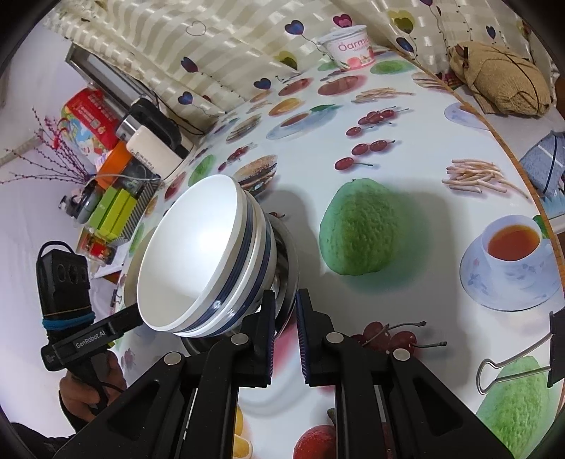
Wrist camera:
Q: Point (150, 152) closer than point (423, 179)? (Y/N)
A: N
Q: Based on this photo, what's the distance between point (385, 160) and point (233, 57), in centimeters? Answer in a sentence.
A: The Euclidean distance from point (385, 160) to point (233, 57) measures 52.0 cm.
Q: Depth of point (344, 165) minus depth of point (385, 160), in centimeters? Answer in a sentence.
A: Along the viewing axis, point (344, 165) lies beyond point (385, 160) by 2.7 cm.
Q: Let me know the depth of point (318, 347). (Unit: centimeters) Answer in a sentence.
A: From the lens, point (318, 347) is about 7.3 cm away.
Q: Please compute the straight-line distance between point (423, 179) and point (350, 329). (Unit: centimeters) Answer in a sentence.
A: As the crow flies, point (423, 179) to point (350, 329) is 13.3 cm.
Q: Would you say point (233, 57) or point (350, 329) is farther from the camera? Answer in a sentence.
A: Between point (233, 57) and point (350, 329), the greater distance from the camera belongs to point (233, 57).
